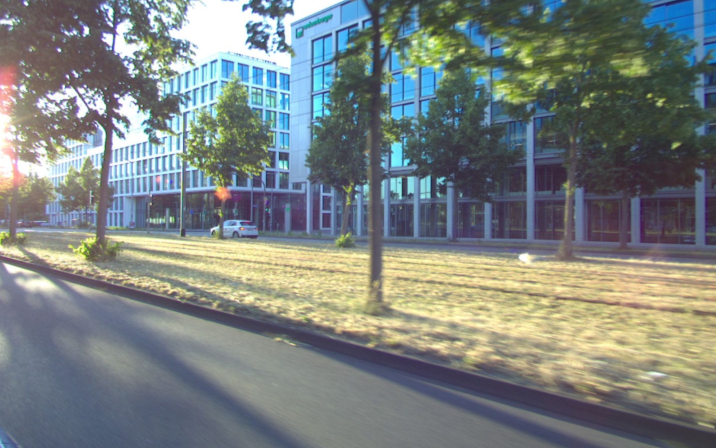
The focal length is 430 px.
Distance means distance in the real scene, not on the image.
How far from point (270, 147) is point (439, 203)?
21.7 m

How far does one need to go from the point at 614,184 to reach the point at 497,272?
1688cm

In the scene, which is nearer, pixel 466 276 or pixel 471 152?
pixel 466 276

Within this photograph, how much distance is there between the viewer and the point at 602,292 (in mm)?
8158

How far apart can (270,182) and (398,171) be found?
33245 mm

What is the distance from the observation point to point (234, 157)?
26.8m

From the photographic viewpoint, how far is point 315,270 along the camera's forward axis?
37.8 ft

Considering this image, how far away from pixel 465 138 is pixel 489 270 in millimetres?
18570

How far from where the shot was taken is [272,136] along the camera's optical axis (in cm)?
3013

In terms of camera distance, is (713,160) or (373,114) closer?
(373,114)

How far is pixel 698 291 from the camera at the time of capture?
8.38 metres

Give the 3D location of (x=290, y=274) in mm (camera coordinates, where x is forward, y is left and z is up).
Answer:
(10586, 1675, -1203)

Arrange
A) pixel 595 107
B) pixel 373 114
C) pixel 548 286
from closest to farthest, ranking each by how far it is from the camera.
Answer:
1. pixel 373 114
2. pixel 548 286
3. pixel 595 107

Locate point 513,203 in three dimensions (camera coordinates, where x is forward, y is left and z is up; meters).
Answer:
(41.13, -14.47, 1.90)

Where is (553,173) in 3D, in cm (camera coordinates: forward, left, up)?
(4844, -2125, 544)

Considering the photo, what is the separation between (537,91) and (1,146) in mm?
22785

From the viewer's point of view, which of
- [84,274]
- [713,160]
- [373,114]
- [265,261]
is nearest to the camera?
[373,114]

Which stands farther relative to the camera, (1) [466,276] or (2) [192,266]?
(2) [192,266]

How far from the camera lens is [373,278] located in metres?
9.73

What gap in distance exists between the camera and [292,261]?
44.8 feet

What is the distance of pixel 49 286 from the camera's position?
9058 mm

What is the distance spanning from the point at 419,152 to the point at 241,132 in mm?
12525

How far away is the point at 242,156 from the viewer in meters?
27.1
